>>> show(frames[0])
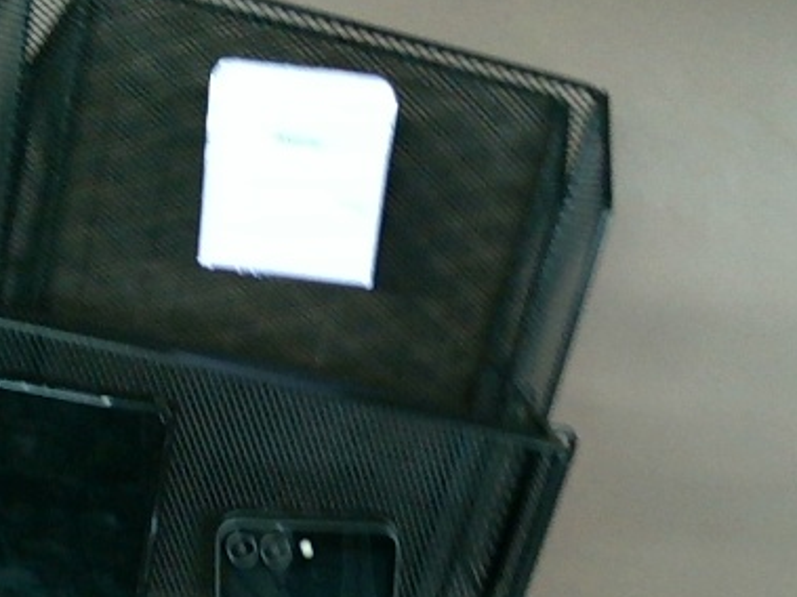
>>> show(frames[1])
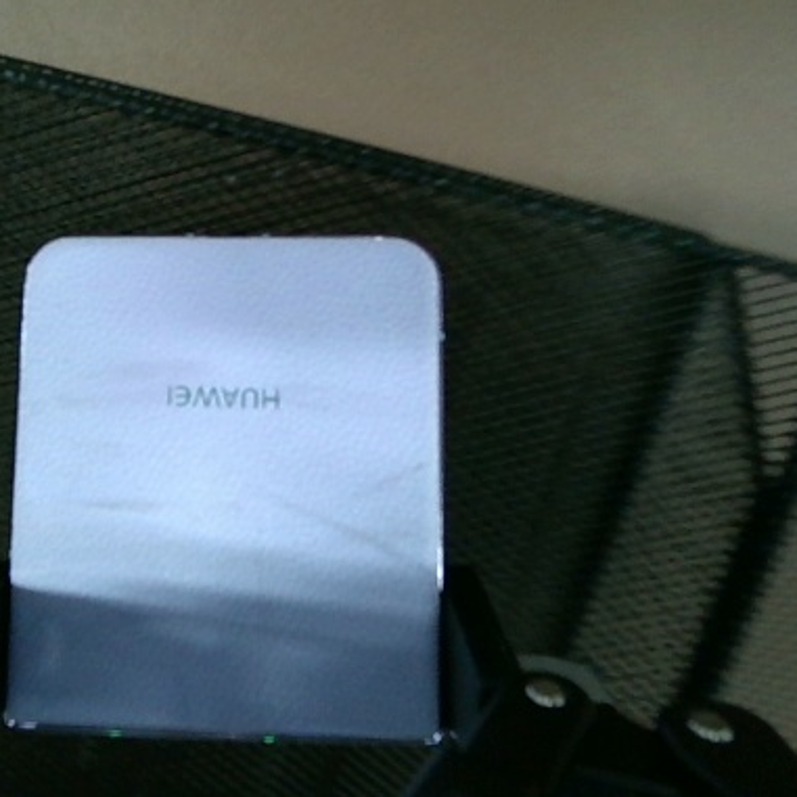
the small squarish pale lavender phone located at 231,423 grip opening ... 8 centimetres
